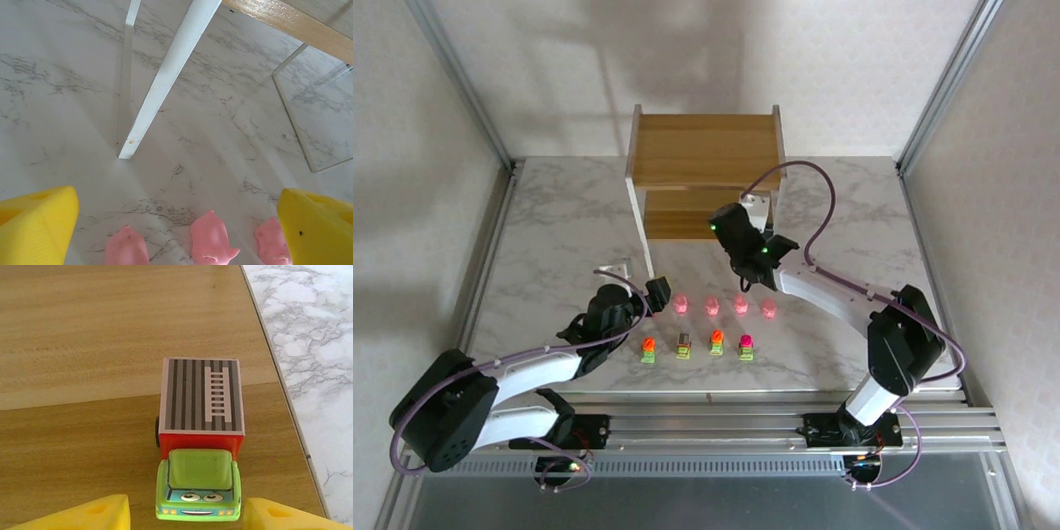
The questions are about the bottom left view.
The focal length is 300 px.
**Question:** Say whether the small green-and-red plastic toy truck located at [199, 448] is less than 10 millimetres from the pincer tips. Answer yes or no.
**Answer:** No

